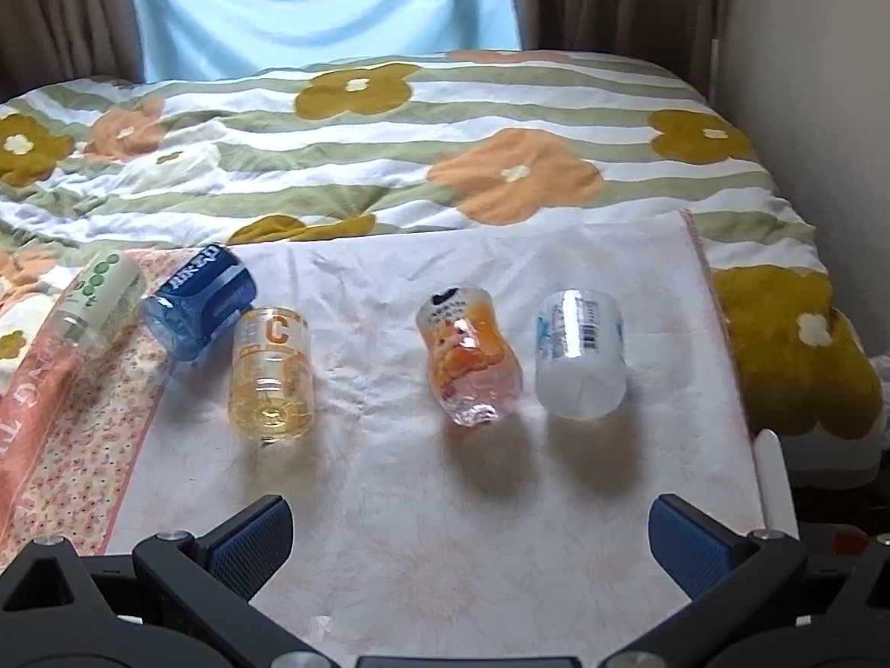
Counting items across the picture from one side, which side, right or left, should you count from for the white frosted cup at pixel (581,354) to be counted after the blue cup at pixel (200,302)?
Left.
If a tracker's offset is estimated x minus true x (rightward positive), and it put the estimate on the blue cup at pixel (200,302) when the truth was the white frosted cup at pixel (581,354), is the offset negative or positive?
Negative.
